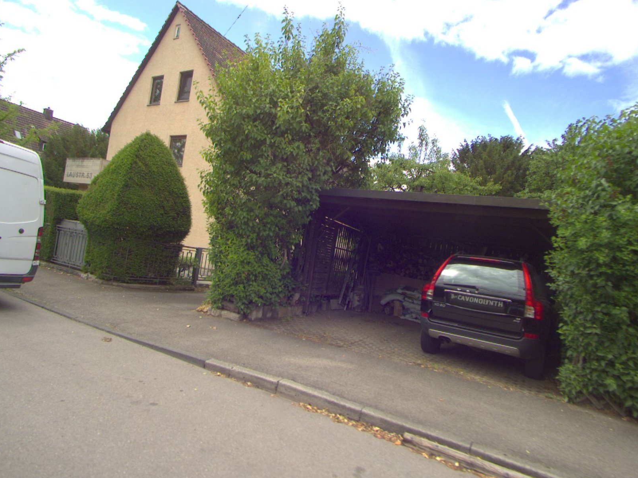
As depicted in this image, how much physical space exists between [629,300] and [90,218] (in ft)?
33.6

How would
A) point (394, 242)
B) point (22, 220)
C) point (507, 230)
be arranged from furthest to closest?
point (394, 242)
point (507, 230)
point (22, 220)

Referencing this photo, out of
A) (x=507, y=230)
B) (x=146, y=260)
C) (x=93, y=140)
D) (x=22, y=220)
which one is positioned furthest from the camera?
(x=93, y=140)

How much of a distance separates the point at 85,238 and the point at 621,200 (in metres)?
11.0

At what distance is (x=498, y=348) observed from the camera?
5539 mm

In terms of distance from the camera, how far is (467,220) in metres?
7.27

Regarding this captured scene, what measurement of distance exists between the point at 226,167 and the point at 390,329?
475 centimetres

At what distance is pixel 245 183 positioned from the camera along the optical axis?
757 cm

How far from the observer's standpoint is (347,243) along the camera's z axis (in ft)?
34.2

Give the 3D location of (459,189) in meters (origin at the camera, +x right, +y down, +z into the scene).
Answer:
(4.28, -1.46, 12.13)

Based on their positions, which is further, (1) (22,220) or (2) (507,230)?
(2) (507,230)

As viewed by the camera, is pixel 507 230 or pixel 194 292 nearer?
pixel 507 230

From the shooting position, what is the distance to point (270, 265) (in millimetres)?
7425

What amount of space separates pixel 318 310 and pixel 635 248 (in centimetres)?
641

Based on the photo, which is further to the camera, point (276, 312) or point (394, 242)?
point (394, 242)

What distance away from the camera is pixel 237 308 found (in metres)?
7.27

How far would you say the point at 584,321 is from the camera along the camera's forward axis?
4677mm

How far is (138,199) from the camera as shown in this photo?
9.29 m

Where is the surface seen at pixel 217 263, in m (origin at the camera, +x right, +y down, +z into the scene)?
(-1.95, 0.46, 7.52)

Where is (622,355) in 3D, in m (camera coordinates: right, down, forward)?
(3.32, 1.23, 4.35)

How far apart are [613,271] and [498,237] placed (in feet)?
15.9

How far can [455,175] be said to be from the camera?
463 inches

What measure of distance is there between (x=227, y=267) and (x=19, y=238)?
3366mm
